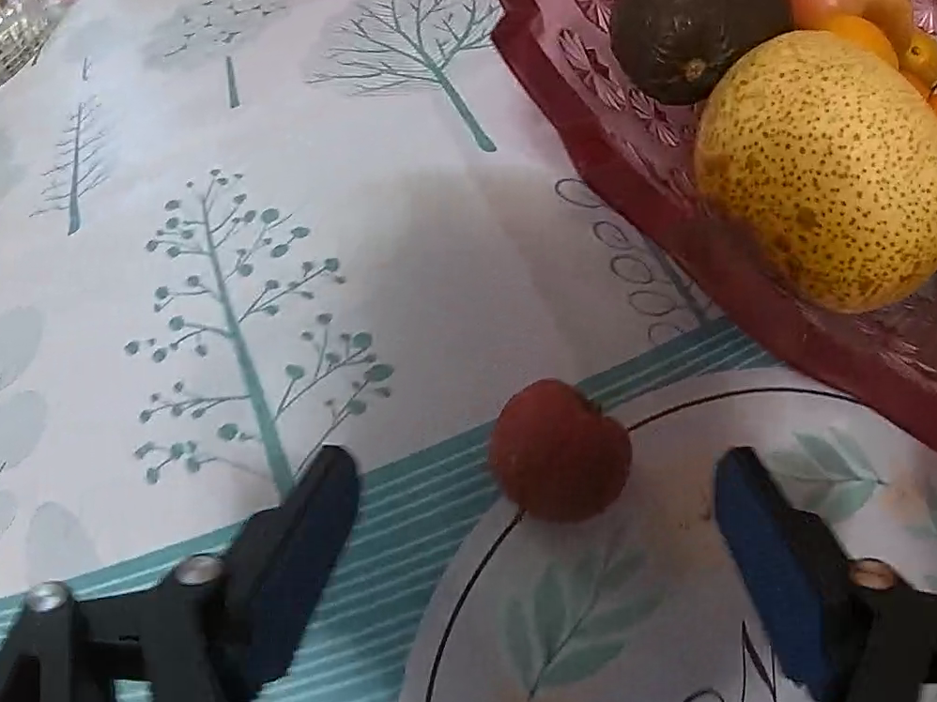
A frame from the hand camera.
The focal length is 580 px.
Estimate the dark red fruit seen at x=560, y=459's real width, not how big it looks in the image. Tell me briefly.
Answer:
Probably around 3.3 centimetres.
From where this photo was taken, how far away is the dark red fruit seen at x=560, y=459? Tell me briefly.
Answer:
Approximately 11.9 centimetres.
